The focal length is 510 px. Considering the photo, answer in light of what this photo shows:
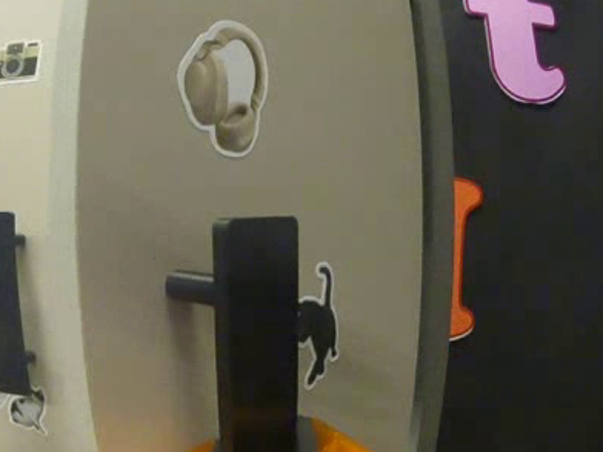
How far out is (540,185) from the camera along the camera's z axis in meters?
0.492

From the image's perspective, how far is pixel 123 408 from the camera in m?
0.105

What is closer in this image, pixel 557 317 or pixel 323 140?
pixel 323 140

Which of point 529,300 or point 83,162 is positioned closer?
point 83,162

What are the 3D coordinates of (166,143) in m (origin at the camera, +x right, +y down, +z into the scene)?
(-0.033, -0.023, 0.117)

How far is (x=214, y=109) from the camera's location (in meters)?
0.129

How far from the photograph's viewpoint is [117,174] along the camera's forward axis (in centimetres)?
10.6

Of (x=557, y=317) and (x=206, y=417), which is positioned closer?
(x=206, y=417)

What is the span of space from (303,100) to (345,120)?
0.76 inches

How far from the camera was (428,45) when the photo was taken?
0.195m

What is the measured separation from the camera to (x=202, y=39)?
0.125 meters

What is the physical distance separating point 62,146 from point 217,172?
0.043 metres

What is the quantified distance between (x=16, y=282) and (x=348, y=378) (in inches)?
5.35

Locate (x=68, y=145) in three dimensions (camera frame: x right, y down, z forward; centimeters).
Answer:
(-5.1, -2.1, 9.9)

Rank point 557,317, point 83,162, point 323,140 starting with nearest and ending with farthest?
point 83,162, point 323,140, point 557,317

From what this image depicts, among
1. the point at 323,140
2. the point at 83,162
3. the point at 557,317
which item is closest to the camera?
the point at 83,162

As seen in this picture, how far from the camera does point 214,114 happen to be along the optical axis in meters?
0.129

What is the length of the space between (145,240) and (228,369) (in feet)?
0.129

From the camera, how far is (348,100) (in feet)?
0.554

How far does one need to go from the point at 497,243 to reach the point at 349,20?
1.287ft

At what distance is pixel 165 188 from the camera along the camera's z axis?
116 mm

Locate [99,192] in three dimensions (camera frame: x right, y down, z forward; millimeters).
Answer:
(-45, -8, 102)

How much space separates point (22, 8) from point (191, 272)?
0.562 ft
